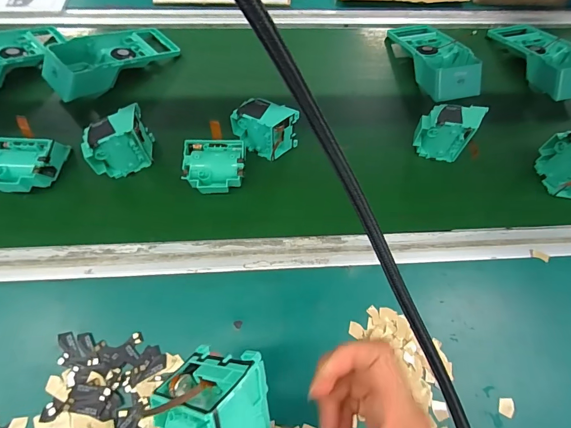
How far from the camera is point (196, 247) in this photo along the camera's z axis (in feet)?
1.369

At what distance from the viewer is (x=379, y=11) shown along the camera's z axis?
0.618 metres

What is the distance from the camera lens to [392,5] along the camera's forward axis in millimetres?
620

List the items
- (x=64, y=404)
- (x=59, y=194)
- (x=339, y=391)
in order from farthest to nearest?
(x=59, y=194) > (x=64, y=404) > (x=339, y=391)

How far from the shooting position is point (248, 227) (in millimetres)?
507

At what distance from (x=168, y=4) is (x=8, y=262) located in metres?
0.493

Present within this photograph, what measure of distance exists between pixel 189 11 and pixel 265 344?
57.2 cm

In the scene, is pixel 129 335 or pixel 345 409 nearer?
pixel 345 409

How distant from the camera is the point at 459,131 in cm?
43.4

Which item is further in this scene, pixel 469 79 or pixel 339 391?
pixel 469 79

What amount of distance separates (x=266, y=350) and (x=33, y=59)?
1.788 feet

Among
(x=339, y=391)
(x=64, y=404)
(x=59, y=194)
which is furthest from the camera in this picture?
(x=59, y=194)

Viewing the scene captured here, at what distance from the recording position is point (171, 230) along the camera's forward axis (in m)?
0.503

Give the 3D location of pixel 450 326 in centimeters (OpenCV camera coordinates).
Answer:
(18.1, 12.4, 38.3)

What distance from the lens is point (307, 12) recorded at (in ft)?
2.040

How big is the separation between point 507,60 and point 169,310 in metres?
0.664

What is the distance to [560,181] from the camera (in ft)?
1.452

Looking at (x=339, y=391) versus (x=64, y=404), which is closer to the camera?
(x=339, y=391)

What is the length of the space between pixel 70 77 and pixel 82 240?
0.738 ft

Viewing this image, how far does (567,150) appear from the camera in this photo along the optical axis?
0.426 m

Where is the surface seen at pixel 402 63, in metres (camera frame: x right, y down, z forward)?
(0.201, -0.259, 0.577)

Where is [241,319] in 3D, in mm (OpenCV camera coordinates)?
(-48, 115, 386)

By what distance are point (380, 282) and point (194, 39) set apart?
498mm
